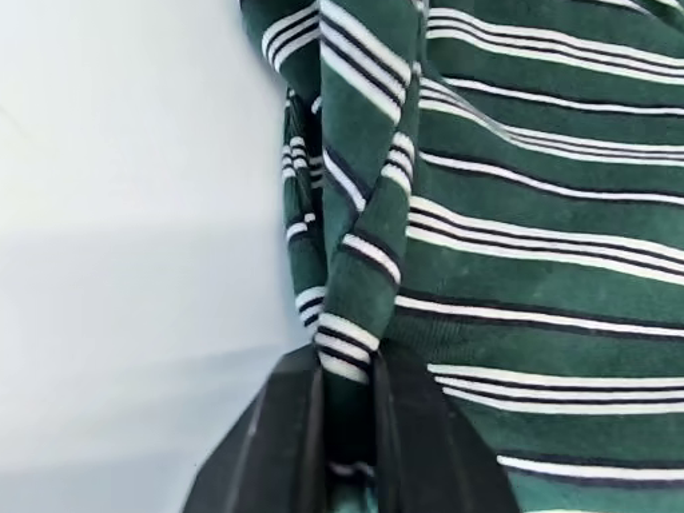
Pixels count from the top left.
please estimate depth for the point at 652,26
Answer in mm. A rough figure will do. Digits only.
168
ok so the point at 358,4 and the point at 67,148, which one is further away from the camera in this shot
point at 67,148
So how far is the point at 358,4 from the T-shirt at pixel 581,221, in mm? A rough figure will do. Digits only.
92
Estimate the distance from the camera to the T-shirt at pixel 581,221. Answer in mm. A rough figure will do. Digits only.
129
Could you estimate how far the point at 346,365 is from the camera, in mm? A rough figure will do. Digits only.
79
